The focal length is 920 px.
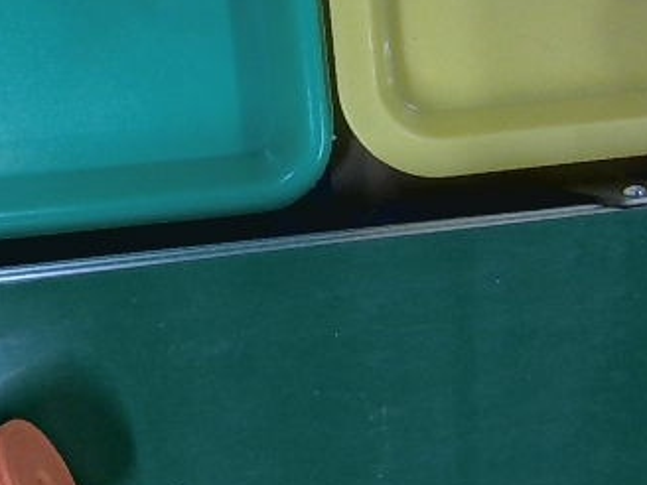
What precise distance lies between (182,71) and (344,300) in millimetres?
115

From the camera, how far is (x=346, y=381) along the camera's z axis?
1.001 feet

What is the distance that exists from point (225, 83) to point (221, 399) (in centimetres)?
12.3

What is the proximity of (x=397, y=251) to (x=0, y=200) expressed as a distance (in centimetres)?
14.9

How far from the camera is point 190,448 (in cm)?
30.5

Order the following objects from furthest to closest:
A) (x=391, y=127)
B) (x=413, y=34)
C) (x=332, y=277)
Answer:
(x=413, y=34), (x=391, y=127), (x=332, y=277)

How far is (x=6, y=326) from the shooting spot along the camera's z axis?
29.5cm

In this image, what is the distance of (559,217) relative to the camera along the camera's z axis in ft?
0.99

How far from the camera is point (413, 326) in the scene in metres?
0.30

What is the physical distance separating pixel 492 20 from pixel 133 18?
0.14 m

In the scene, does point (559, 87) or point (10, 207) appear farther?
point (559, 87)

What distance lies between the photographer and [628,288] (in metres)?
0.31

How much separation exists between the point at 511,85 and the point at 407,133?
5.7 centimetres

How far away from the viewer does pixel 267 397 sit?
30.4 cm

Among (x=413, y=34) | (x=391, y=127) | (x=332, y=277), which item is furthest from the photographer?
(x=413, y=34)

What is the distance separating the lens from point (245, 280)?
0.975 feet

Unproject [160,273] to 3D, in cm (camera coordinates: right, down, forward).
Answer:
(-5.2, 1.0, 29.5)

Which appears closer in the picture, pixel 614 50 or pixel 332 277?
pixel 332 277

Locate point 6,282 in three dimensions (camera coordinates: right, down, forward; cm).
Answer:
(-10.1, 1.3, 29.2)

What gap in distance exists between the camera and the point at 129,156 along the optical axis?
1.157ft

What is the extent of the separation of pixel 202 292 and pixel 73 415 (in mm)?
59

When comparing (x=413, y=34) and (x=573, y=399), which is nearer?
(x=573, y=399)

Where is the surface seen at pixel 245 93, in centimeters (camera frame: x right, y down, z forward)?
(-3.0, -5.7, 35.2)
